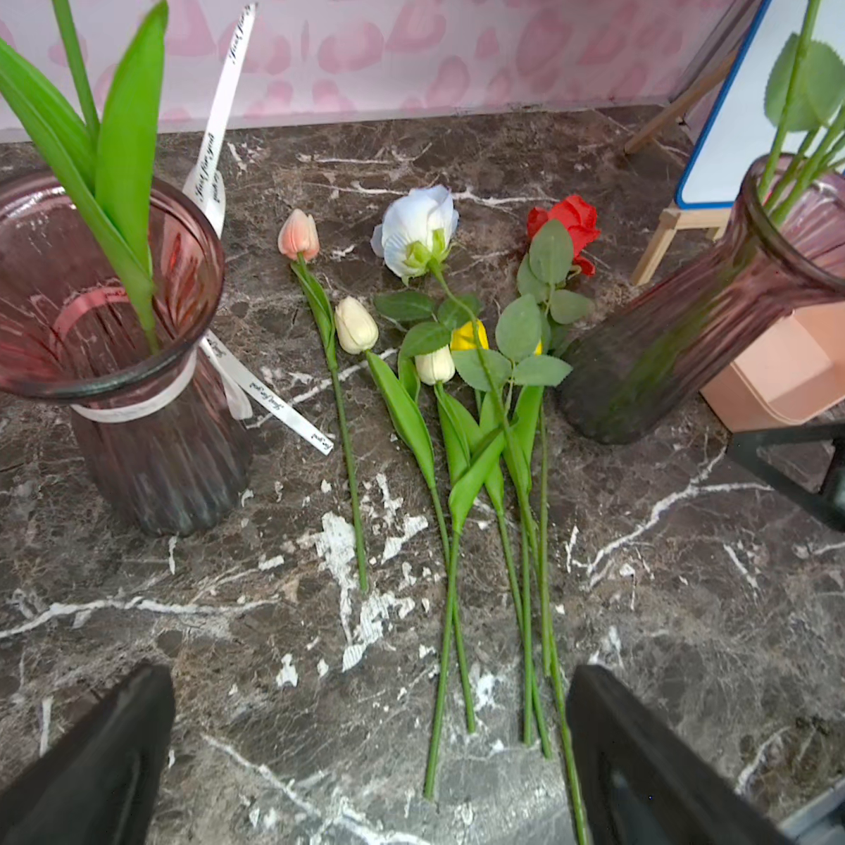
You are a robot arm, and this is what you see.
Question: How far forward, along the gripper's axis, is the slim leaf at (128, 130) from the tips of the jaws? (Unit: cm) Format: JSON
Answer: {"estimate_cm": 11.9}

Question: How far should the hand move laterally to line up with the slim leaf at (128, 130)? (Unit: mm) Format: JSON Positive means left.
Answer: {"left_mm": 80}

